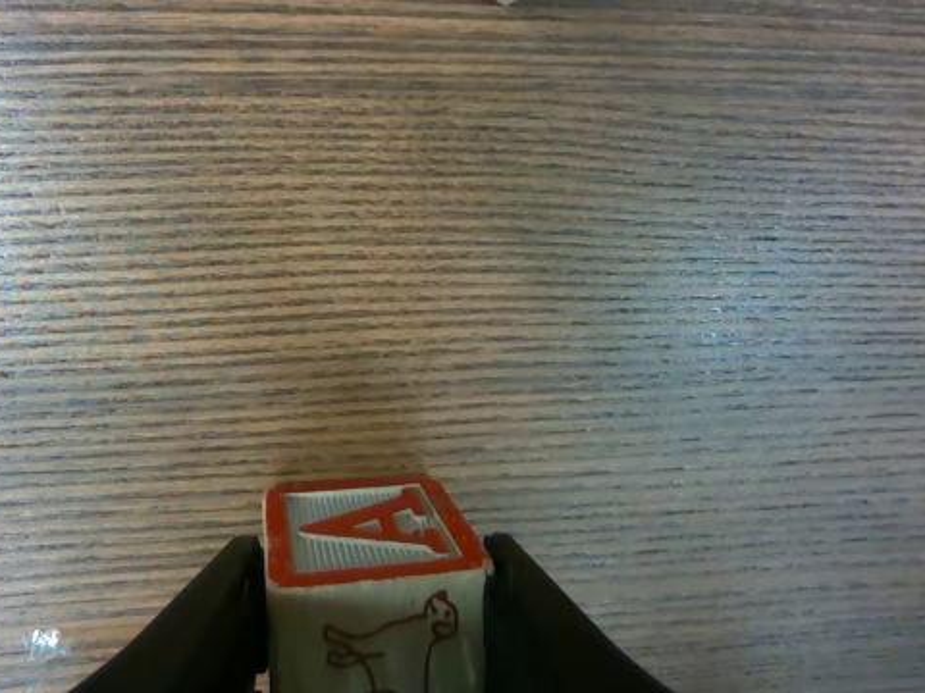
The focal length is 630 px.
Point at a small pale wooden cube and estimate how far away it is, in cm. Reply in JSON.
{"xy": [376, 555], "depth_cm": 8.2}
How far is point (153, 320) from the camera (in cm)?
9.8
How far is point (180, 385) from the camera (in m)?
0.101
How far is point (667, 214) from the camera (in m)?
0.107
